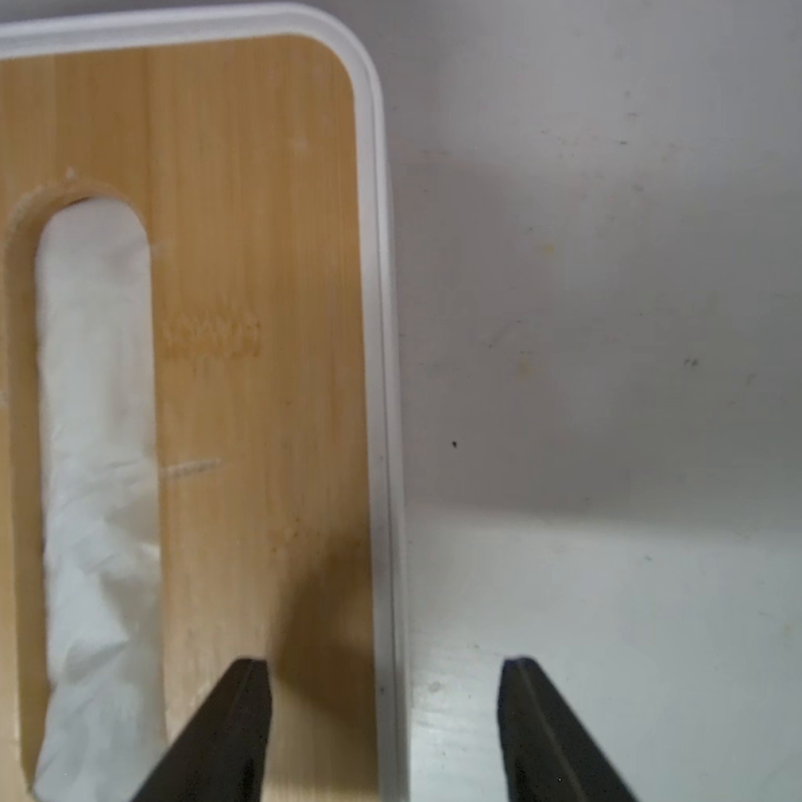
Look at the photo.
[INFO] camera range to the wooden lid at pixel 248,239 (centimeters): 10.5
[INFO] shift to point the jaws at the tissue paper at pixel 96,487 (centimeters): 6.2 to the left and 1.6 up
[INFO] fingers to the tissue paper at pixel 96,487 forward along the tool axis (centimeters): 3.2
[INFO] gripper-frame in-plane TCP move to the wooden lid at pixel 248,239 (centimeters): 2.6 to the left and 6.4 up
